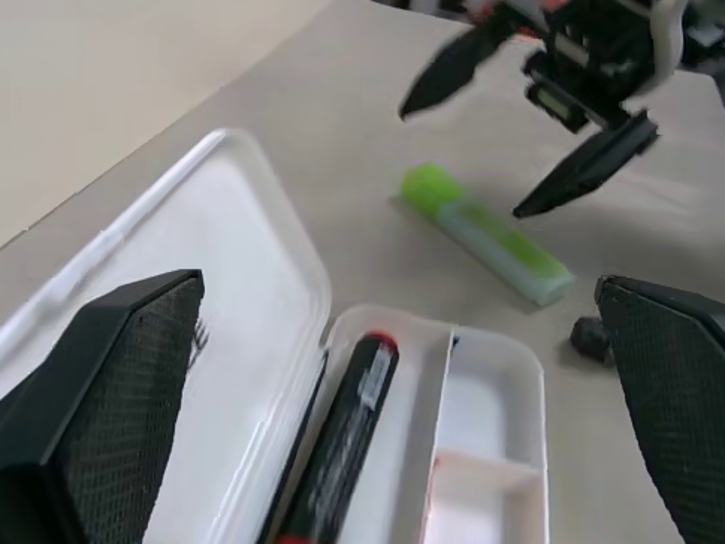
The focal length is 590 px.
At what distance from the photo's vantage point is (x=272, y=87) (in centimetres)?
43.9

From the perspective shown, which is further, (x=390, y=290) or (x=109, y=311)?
(x=390, y=290)

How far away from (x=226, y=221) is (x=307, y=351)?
0.060m

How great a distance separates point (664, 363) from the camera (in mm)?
82

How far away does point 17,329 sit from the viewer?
0.403ft

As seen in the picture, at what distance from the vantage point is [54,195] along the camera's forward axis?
0.310 metres

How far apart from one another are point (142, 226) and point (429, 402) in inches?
5.06

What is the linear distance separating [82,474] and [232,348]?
5.29 inches

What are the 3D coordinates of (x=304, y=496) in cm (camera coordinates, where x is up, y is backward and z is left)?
(-6.9, -18.3, 1.8)

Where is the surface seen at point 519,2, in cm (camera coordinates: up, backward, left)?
(13.3, -28.6, -7.7)

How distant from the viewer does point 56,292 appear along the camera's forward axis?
0.436 ft

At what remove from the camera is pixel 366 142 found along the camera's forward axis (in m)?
0.390

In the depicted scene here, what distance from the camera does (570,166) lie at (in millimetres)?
280

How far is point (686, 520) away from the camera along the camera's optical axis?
0.250 ft

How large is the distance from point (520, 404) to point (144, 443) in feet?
0.611

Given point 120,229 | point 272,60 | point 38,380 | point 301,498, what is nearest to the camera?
point 38,380

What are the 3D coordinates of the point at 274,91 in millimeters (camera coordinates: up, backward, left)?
(134, -433, 65)

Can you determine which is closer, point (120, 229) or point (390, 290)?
point (120, 229)

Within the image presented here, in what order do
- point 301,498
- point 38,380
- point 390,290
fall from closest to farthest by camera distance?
1. point 38,380
2. point 301,498
3. point 390,290

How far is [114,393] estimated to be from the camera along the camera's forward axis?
6.9 cm

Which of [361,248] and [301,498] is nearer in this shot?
[301,498]

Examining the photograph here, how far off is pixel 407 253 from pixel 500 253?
0.047 m

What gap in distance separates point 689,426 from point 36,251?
0.281 metres
